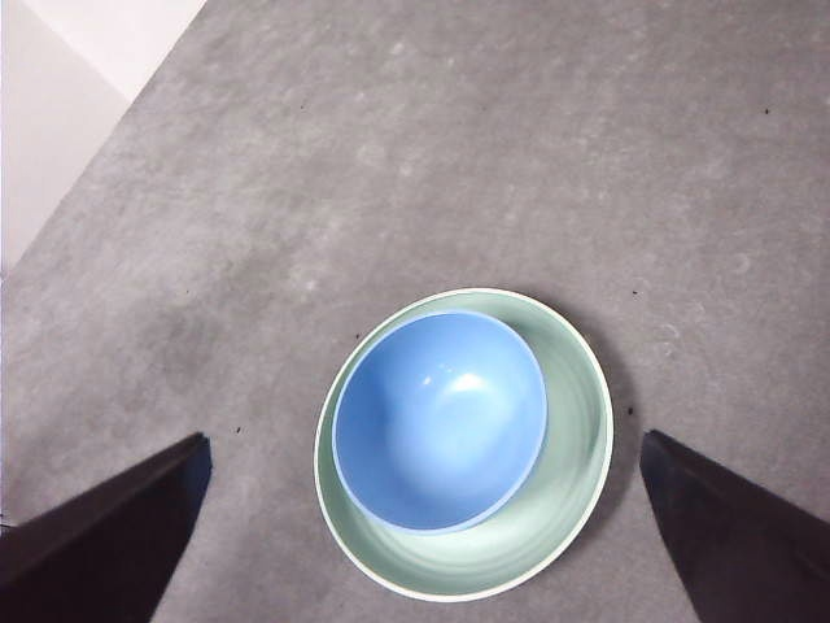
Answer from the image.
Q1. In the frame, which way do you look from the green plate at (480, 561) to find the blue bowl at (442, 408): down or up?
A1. up

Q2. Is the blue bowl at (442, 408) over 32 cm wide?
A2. nope

